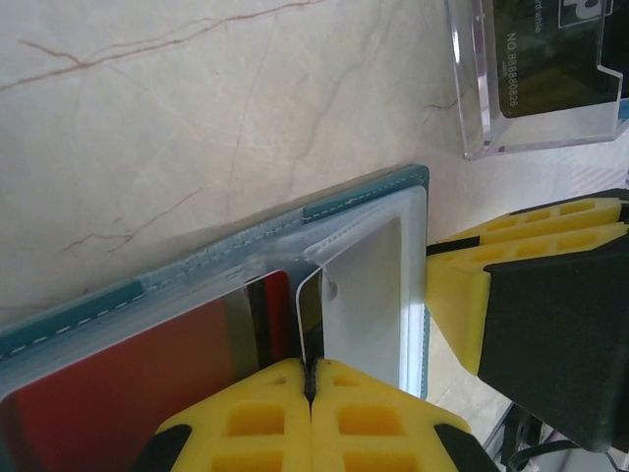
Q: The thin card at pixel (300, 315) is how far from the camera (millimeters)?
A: 95 mm.
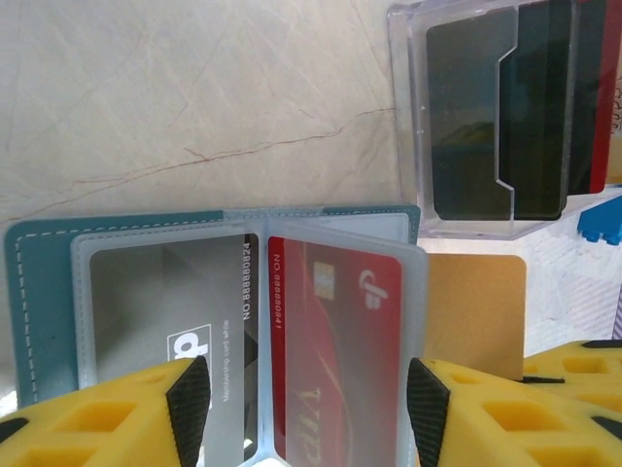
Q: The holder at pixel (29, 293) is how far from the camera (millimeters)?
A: 94 mm.
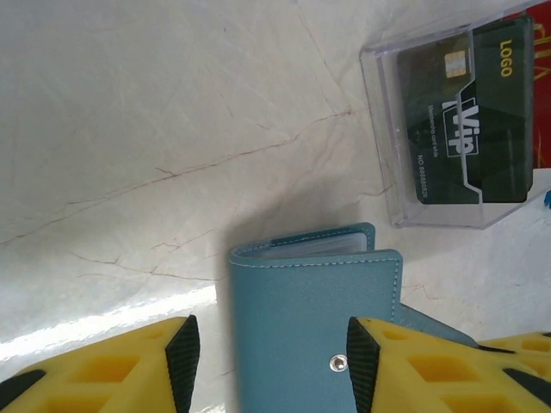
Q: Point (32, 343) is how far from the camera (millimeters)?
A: 116 mm.
